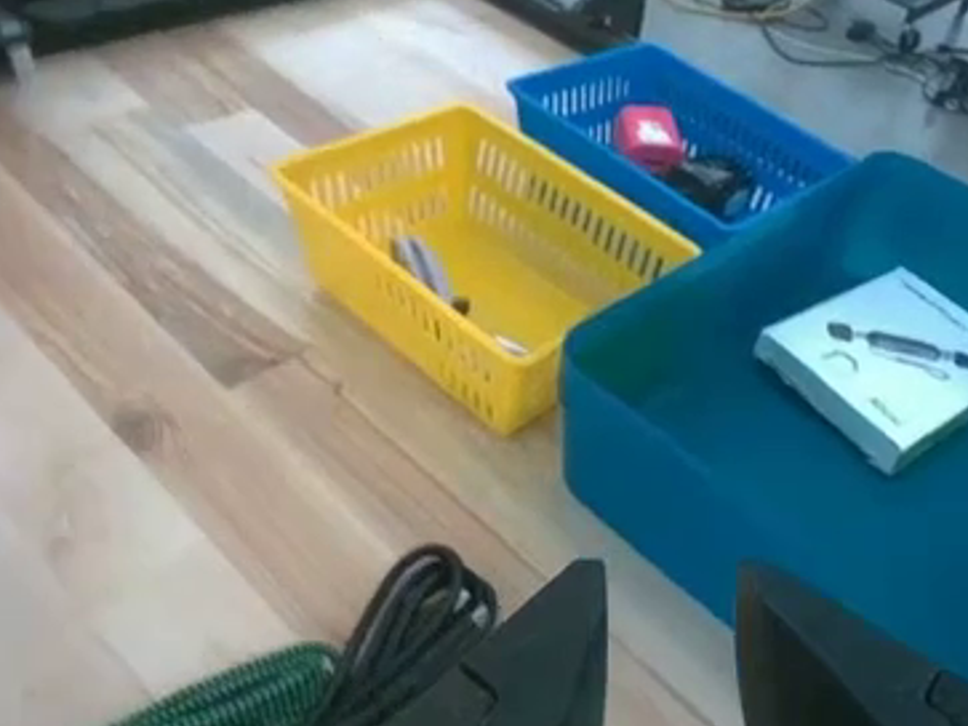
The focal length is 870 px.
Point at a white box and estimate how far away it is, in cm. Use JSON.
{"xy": [886, 356], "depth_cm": 39.7}
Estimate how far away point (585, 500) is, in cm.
33.2
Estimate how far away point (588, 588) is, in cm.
9.6
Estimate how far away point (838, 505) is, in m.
0.359
